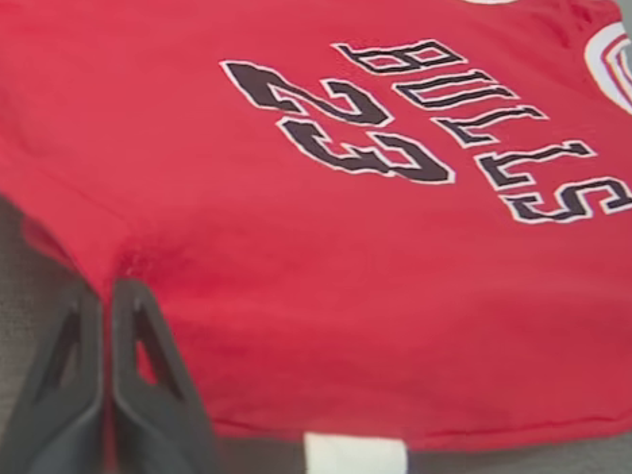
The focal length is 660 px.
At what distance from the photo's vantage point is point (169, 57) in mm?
307

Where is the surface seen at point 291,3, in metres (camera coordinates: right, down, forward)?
(-0.015, -0.131, 0.385)

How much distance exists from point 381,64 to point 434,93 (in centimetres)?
3.1

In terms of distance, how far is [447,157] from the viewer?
326 mm

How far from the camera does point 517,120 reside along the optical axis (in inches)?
14.26

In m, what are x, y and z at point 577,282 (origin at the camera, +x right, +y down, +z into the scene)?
(0.081, 0.015, 0.246)

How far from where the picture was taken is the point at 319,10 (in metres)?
0.392

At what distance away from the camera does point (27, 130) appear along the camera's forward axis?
21.9 cm

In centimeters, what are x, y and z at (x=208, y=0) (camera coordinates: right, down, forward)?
(-5.7, -12.7, 35.8)

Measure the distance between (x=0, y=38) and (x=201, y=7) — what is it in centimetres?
11.9

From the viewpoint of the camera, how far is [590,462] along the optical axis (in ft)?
0.917

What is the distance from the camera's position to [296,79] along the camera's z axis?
1.103 feet

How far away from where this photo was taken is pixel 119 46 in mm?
298

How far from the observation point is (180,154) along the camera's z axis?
243mm

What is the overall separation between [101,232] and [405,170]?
0.562ft
